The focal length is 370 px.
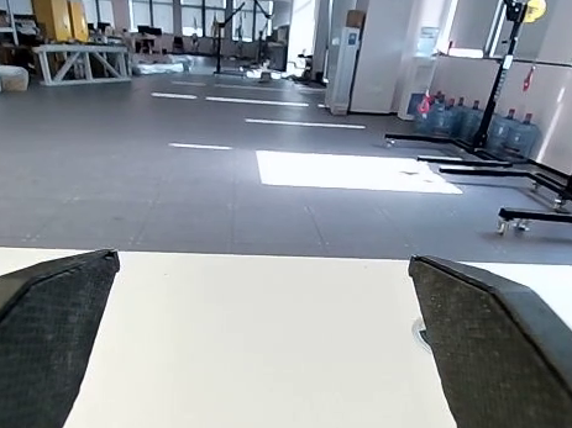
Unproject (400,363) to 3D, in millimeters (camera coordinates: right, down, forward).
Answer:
(93, 121, 302)

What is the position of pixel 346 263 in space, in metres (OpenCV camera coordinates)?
(0.070, 0.058, 0.435)

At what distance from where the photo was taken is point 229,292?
0.36 metres

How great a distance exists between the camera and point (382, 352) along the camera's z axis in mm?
312

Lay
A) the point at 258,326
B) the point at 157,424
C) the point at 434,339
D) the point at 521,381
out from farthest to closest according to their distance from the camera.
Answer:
the point at 258,326, the point at 157,424, the point at 434,339, the point at 521,381

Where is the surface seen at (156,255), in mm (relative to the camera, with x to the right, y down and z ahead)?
(-146, 47, 414)

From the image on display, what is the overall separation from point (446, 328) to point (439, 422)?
0.22 metres

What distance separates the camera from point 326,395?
26.7 centimetres

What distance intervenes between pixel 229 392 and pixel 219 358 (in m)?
0.03

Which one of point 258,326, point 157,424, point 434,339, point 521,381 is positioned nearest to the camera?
point 521,381

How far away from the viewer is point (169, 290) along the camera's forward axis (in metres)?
0.36

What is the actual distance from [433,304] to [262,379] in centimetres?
22.0

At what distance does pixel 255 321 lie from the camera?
1.090ft

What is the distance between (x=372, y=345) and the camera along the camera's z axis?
1.042 feet

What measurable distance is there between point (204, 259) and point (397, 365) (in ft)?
0.74

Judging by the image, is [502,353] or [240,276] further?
[240,276]

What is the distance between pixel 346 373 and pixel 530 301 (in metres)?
0.25

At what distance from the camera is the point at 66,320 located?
0.237ft

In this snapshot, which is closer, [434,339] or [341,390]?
[434,339]

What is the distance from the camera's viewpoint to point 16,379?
58 millimetres

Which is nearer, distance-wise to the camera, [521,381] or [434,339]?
[521,381]

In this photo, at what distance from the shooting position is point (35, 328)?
0.06 metres
